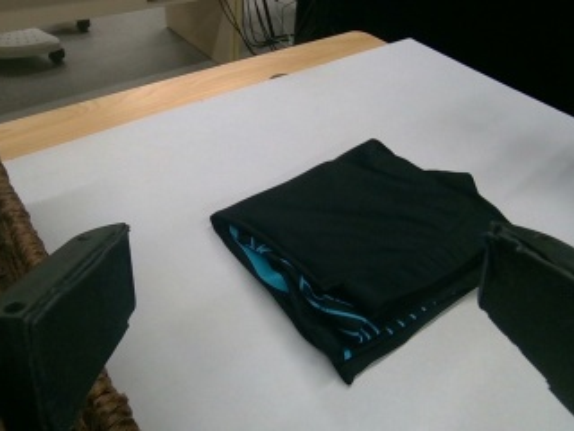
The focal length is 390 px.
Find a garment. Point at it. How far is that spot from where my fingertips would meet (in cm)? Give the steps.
Where the fingertips would meet: at (298, 241), depth ≈ 11.4 cm
Garment: at (356, 239), depth ≈ 28.4 cm
Forward = object depth - fingertip depth = 28.4 - 11.4 = 17.0 cm
Right of the fingertips ≈ 5.6 cm
Down from the fingertips ≈ 1.0 cm
Distance = sqrt(forward^2 + right^2 + down^2) = sqrt(17.0^2 + 5.6^2 + 1.0^2) = 17.9 cm
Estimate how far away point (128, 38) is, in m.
1.885
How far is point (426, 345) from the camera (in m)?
0.261
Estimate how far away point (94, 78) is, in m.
1.612
